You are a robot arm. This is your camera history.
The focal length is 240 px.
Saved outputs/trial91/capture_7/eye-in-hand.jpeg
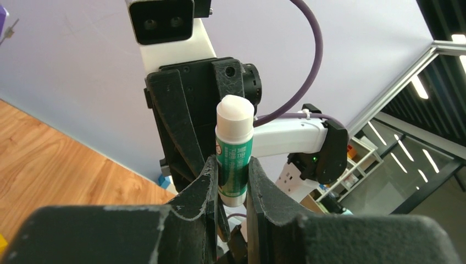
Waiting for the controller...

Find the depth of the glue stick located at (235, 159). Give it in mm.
121
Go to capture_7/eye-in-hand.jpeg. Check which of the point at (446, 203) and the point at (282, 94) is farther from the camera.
point at (446, 203)
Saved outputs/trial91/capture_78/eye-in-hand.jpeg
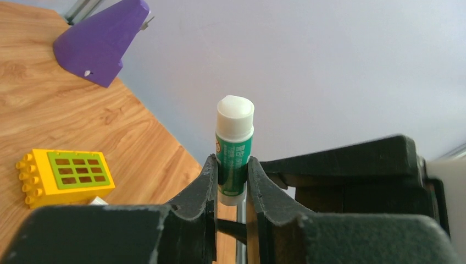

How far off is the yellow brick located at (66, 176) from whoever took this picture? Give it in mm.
300
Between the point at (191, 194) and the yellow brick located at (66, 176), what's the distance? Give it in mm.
295
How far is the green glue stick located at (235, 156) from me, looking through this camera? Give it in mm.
123
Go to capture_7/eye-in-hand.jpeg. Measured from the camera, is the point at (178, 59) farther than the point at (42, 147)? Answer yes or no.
No
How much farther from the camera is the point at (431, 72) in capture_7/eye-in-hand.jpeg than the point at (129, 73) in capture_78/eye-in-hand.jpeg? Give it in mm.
2690
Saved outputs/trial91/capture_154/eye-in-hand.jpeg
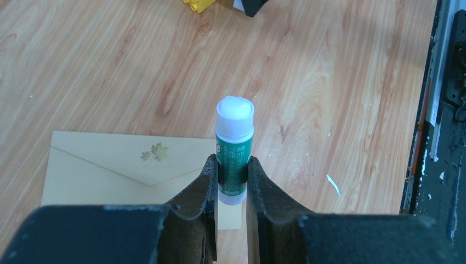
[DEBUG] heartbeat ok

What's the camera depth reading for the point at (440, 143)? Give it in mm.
382
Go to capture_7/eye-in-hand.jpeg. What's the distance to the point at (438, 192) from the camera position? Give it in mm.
3902
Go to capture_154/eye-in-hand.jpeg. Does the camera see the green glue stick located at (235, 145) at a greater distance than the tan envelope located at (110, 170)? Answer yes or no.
No
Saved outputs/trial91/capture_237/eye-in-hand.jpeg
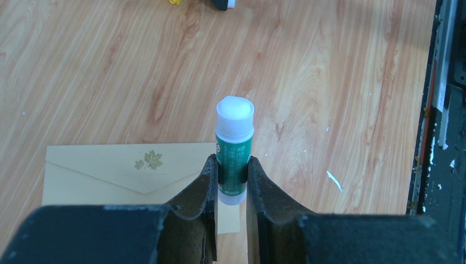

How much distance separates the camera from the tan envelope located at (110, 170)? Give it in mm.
277
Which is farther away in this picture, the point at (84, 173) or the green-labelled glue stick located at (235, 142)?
point at (84, 173)
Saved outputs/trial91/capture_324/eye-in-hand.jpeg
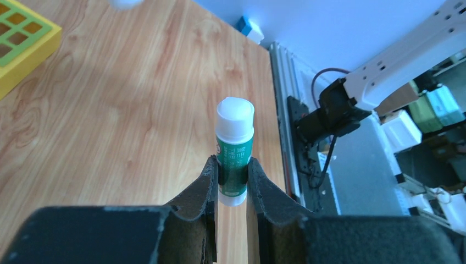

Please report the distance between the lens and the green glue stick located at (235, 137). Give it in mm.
114
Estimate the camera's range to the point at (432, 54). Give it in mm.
326
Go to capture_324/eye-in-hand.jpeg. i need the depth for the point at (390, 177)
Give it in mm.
757
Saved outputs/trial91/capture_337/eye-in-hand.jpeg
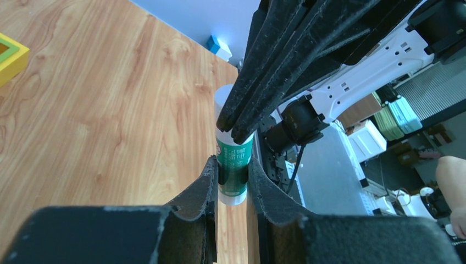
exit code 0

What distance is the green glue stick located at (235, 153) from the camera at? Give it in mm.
119
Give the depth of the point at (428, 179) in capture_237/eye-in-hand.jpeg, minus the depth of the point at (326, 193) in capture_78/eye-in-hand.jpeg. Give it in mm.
177
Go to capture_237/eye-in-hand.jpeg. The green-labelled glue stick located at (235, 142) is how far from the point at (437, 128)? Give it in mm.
392
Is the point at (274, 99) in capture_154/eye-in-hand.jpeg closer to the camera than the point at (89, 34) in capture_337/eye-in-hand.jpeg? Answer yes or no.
Yes
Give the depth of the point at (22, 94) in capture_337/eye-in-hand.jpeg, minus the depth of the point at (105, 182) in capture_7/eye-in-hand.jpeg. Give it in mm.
-273
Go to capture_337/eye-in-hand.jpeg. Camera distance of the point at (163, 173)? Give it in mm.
343
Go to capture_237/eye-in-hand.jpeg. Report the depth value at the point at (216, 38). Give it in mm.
331
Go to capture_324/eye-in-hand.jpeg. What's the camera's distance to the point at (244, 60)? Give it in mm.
536
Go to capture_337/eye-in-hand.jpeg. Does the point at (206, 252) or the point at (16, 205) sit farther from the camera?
point at (16, 205)
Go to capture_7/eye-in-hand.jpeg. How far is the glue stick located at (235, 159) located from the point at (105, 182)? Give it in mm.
533
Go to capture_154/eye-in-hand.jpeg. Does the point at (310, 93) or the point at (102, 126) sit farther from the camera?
point at (310, 93)
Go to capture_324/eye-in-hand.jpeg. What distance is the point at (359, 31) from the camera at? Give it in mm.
677
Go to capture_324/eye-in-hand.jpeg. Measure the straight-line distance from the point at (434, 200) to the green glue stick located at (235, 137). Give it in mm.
1137
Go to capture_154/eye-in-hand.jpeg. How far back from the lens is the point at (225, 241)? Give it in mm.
284
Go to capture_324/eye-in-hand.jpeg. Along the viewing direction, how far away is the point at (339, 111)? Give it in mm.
428
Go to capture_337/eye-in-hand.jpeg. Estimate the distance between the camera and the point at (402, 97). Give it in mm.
4019
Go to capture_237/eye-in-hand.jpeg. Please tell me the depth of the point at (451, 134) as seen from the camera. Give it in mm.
358
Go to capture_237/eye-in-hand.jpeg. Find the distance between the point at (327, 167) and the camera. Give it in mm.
319
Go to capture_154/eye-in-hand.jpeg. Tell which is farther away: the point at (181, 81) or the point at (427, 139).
point at (427, 139)
